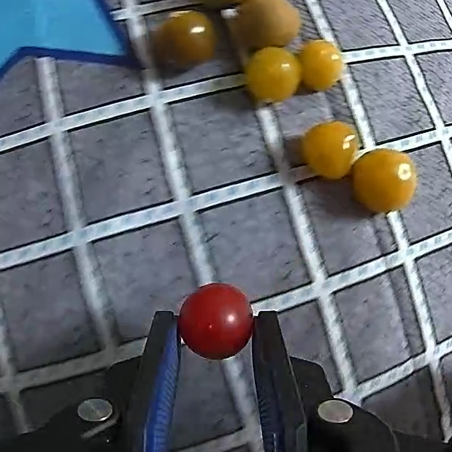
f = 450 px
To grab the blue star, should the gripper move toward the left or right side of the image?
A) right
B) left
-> B
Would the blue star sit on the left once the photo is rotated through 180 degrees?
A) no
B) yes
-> A
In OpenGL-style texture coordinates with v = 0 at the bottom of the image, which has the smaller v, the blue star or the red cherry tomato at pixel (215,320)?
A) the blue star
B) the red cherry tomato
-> B
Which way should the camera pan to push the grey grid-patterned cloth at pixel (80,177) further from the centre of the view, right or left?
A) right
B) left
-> A
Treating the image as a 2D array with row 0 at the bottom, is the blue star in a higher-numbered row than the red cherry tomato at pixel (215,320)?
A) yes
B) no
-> A
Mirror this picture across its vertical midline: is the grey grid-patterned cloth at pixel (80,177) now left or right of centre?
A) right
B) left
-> A
